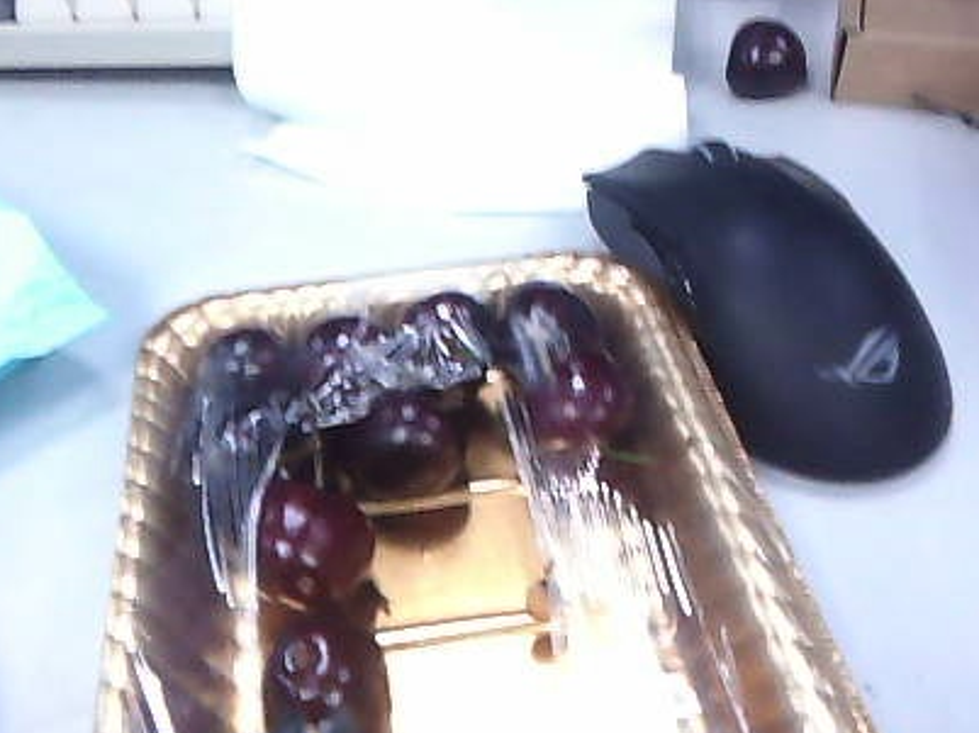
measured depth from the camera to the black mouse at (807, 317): 26.1 cm
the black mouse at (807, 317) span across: 5.3 cm
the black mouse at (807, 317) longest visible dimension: 10.1 cm
